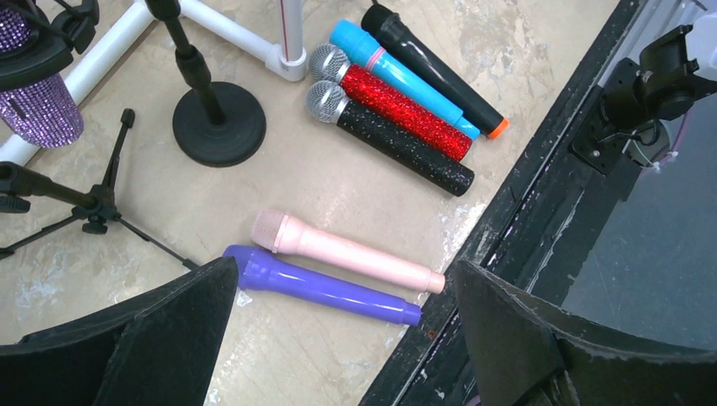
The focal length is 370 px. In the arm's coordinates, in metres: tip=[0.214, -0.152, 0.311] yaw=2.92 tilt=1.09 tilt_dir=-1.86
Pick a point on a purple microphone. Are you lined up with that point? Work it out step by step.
Purple microphone: at (317, 286)
Spot straight below the gripper: (323, 283)
Error right in the picture ≈ -0.007 m
Error up in the picture ≈ -0.003 m
Picture right, in the arm's axes = (cos(yaw), sin(yaw)) = (cos(2.92), sin(2.92)) = (-0.976, 0.220)
Picture up, in the arm's axes = (-sin(yaw), cos(yaw)) = (-0.220, -0.976)
Move = error right * picture right + error up * picture up = -0.007 * (-0.976, 0.220) + (-0.003) * (-0.220, -0.976) = (0.007, 0.001) m
Target = tip + move = (0.214, -0.152) + (0.007, 0.001) = (0.221, -0.151) m
Length of the move = sqrt(0.007^2 + 0.001^2) = 0.007 m
Lined up (within 0.02 m)? 0.007 < 0.02, so yes
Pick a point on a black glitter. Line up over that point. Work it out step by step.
Black glitter: at (397, 148)
Spot straight below the gripper: (323, 283)
Error right in the picture ≈ 0.087 m
Error up in the picture ≈ 0.165 m
Picture right, in the arm's axes = (cos(yaw), sin(yaw)) = (cos(2.92), sin(2.92)) = (-0.976, 0.220)
Picture up, in the arm's axes = (-sin(yaw), cos(yaw)) = (-0.220, -0.976)
Move = error right * picture right + error up * picture up = 0.087 * (-0.976, 0.220) + 0.165 * (-0.220, -0.976) = (-0.121, -0.142) m
Target = tip + move = (0.214, -0.152) + (-0.121, -0.142) = (0.093, -0.294) m
Length of the move = sqrt((-0.121)^2 + (-0.142)^2) = 0.187 m
Lined up to begin with (within 0.02 m)? 0.187 >= 0.02, so no
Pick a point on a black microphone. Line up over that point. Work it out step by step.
Black microphone: at (435, 72)
Spot straight below the gripper: (323, 283)
Error right in the picture ≈ 0.140 m
Error up in the picture ≈ 0.276 m
Picture right, in the arm's axes = (cos(yaw), sin(yaw)) = (cos(2.92), sin(2.92)) = (-0.976, 0.220)
Picture up, in the arm's axes = (-sin(yaw), cos(yaw)) = (-0.220, -0.976)
Move = error right * picture right + error up * picture up = 0.140 * (-0.976, 0.220) + 0.276 * (-0.220, -0.976) = (-0.197, -0.239) m
Target = tip + move = (0.214, -0.152) + (-0.197, -0.239) = (0.017, -0.391) m
Length of the move = sqrt((-0.197)^2 + (-0.239)^2) = 0.310 m
Lined up to begin with (within 0.02 m)? 0.310 >= 0.02, so no
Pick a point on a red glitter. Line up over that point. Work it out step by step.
Red glitter: at (397, 106)
Spot straight below the gripper: (323, 283)
Error right in the picture ≈ 0.087 m
Error up in the picture ≈ 0.223 m
Picture right, in the arm's axes = (cos(yaw), sin(yaw)) = (cos(2.92), sin(2.92)) = (-0.976, 0.220)
Picture up, in the arm's axes = (-sin(yaw), cos(yaw)) = (-0.220, -0.976)
Move = error right * picture right + error up * picture up = 0.087 * (-0.976, 0.220) + 0.223 * (-0.220, -0.976) = (-0.134, -0.199) m
Target = tip + move = (0.214, -0.152) + (-0.134, -0.199) = (0.080, -0.351) m
Length of the move = sqrt((-0.134)^2 + (-0.199)^2) = 0.240 m
Lined up to begin with (within 0.02 m)? 0.240 >= 0.02, so no
